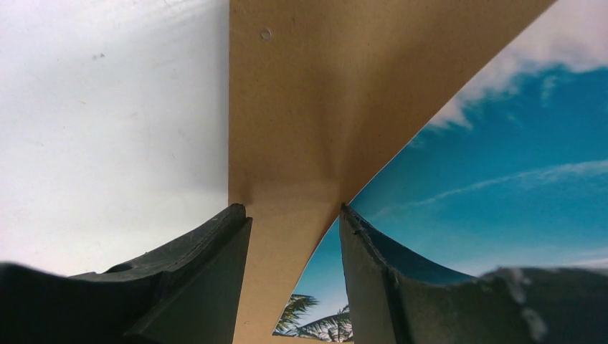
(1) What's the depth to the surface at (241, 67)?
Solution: 11.7 centimeters
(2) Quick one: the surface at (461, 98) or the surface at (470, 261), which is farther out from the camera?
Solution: The surface at (470, 261)
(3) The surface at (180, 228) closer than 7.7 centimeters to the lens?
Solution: No
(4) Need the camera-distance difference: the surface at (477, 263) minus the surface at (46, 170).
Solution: 3.3 centimeters
